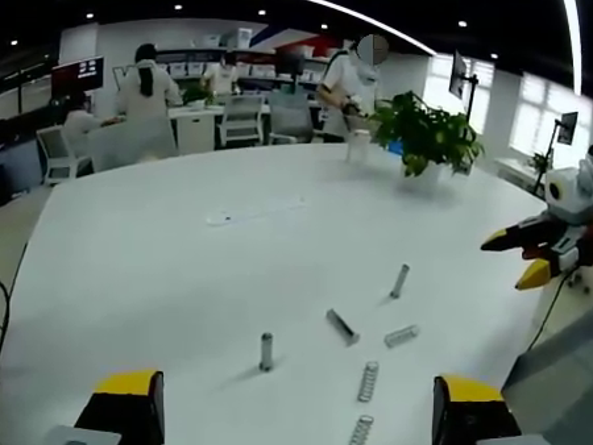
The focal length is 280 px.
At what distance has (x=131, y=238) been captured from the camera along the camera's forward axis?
1.613 feet

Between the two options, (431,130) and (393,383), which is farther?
(431,130)

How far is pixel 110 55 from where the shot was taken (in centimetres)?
375.4

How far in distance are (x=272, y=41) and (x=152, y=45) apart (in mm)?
4025

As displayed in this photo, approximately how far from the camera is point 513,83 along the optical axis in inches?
144.07

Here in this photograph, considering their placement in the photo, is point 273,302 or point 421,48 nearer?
point 273,302

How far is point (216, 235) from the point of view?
0.531 metres

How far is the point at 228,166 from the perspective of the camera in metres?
0.941

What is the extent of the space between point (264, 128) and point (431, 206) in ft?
8.713

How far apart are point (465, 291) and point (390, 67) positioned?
21.960ft

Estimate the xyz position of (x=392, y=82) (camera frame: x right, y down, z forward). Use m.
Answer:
(2.165, -3.312, 5.623)

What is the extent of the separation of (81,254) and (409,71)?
669.7 centimetres

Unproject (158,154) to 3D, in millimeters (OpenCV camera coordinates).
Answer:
(-670, -344, 1219)

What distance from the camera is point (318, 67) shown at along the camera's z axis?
17.469 feet

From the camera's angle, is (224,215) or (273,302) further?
(224,215)

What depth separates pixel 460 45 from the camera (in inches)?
162.41

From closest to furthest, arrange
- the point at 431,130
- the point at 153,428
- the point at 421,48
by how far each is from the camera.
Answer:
1. the point at 153,428
2. the point at 431,130
3. the point at 421,48

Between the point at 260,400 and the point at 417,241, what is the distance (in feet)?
1.587

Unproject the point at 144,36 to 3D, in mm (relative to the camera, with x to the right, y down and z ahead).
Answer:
(-2933, -3706, 3911)

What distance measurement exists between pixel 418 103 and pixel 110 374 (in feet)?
3.446

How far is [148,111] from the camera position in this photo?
2.038 m

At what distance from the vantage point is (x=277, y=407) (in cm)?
24.0

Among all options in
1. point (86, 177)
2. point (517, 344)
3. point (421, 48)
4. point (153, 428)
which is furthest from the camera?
point (421, 48)
